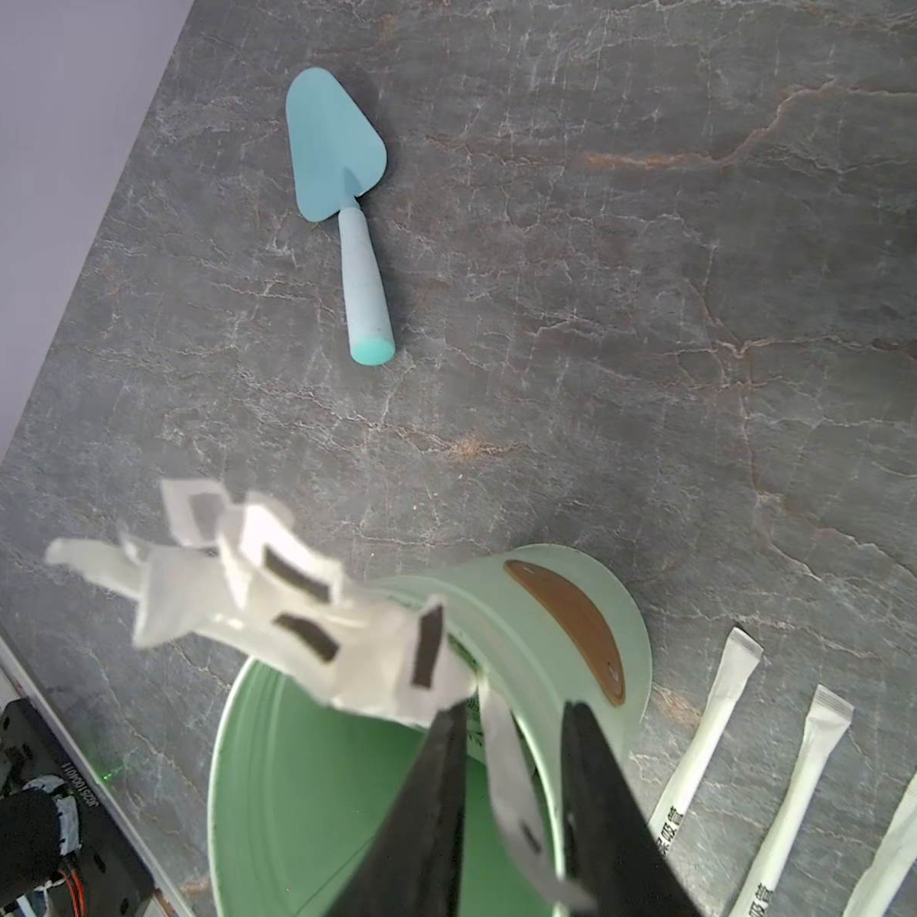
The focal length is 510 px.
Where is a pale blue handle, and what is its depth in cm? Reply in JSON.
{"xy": [369, 326], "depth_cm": 29.7}
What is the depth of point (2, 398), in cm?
48.3
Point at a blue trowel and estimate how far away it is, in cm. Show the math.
Location: (338, 154)
Opposite edges: (328, 71), (365, 364)
Apparent size = sqrt((365 - 328)^2 + (364 - 71)^2) = 295 px
Physical size: about 19.3 cm
Depth = focal length * physical size / apparent size = 510 * 19.3 / 295 = 33.4 cm
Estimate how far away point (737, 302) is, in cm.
25.2
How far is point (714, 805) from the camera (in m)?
0.234
